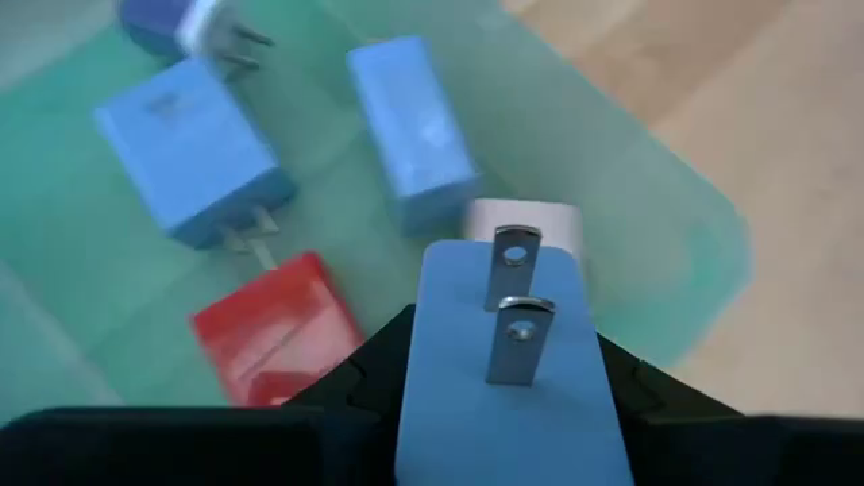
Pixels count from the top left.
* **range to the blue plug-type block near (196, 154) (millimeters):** 153
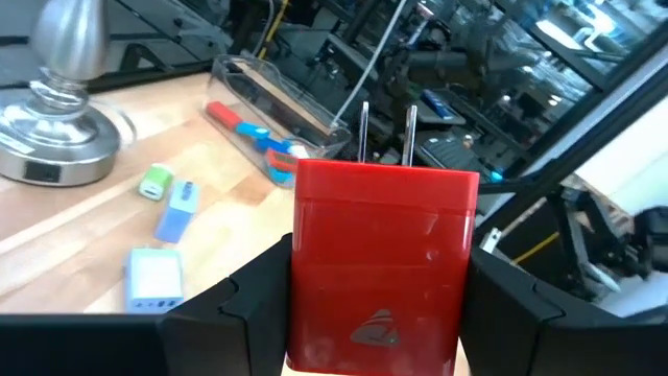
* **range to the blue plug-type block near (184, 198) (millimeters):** 371
